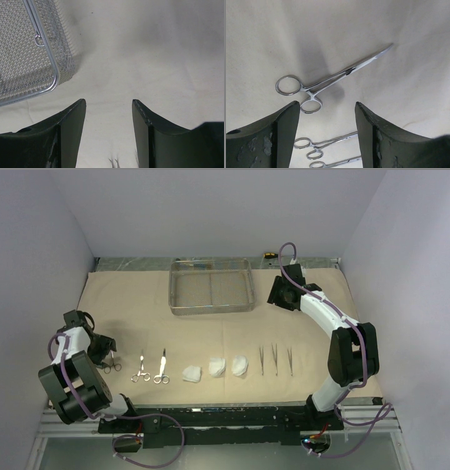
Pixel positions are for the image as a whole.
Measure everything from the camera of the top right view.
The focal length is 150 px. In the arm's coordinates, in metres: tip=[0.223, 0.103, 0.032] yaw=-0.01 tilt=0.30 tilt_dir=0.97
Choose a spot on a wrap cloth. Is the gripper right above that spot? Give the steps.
Wrap cloth: pixel (236, 42)
Where the gripper would land: (324, 89)
Gap right in the image ≈ -0.071 m
Gap up in the image ≈ 0.056 m
Image right, in the arm's axes = (cos(yaw), sin(yaw)) = (cos(-0.01), sin(-0.01)) = (1.000, -0.010)
Image up, in the arm's axes = (-sin(yaw), cos(yaw)) = (0.010, 1.000)
Move = gap right × image right + gap up × image up = -0.071 × (1.000, -0.010) + 0.056 × (0.010, 1.000) = (-0.070, 0.057) m
Goal = tip + move = (0.223, 0.103) + (-0.070, 0.057) = (0.153, 0.160) m
Distance to move = √((-0.070)² + 0.057²) = 0.090 m
Lined up (within 0.02 m)? 0.090 ≥ 0.02, so no
